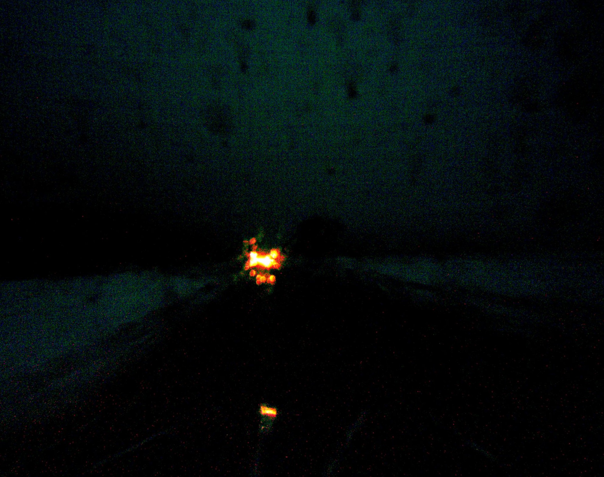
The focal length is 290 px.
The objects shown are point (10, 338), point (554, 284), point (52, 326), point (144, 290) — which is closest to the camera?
point (10, 338)

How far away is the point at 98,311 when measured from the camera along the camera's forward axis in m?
11.3

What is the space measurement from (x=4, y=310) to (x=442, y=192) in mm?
18125

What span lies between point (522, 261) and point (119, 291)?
39549 millimetres

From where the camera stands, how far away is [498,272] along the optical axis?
2130cm

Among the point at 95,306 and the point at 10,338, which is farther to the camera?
the point at 95,306

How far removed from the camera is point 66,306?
12.6 metres

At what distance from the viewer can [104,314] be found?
10800 mm

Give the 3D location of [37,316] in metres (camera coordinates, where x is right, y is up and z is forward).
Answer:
(-10.49, -3.06, 10.11)

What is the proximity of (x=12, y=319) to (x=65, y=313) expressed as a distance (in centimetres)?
163

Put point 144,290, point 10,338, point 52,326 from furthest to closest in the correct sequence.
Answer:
point 144,290 > point 52,326 > point 10,338

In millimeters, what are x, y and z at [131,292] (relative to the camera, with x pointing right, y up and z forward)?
(-11325, -3553, 17696)

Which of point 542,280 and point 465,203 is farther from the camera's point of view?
point 542,280

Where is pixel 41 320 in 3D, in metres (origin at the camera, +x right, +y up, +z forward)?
(-9.54, -2.98, 9.33)

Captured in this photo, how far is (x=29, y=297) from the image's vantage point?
16856mm

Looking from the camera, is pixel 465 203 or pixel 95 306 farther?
pixel 95 306

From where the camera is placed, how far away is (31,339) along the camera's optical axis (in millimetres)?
6964

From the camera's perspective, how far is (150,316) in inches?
371

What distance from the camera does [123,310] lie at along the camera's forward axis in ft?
38.4

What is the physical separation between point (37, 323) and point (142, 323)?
454cm

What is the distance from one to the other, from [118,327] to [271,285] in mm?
9491

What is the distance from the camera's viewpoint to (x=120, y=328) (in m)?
7.68

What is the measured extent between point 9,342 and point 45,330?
4.18 ft
